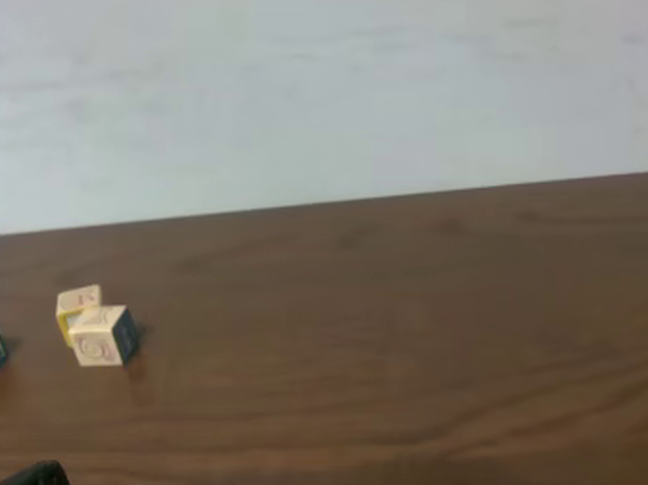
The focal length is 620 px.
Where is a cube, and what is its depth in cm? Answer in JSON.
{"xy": [102, 326], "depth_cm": 40.1}
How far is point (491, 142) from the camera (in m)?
0.60
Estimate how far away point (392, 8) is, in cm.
53.3
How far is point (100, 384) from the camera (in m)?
0.40
